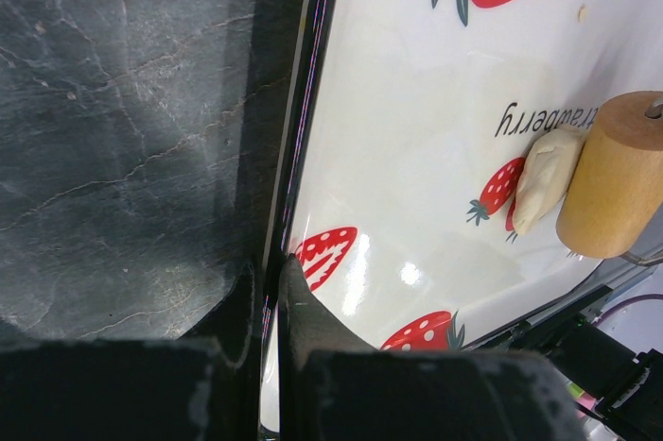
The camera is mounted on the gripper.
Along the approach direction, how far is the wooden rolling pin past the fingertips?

2.2 inches

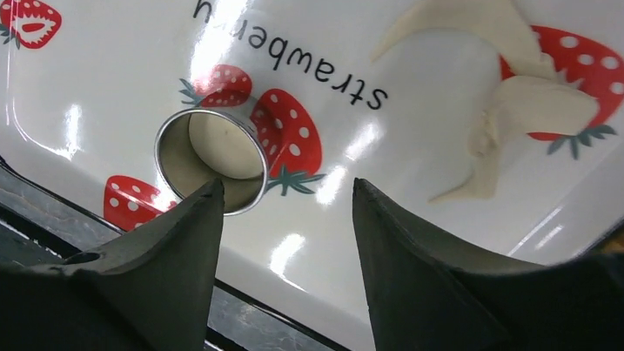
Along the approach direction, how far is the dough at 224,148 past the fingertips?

2.2 inches

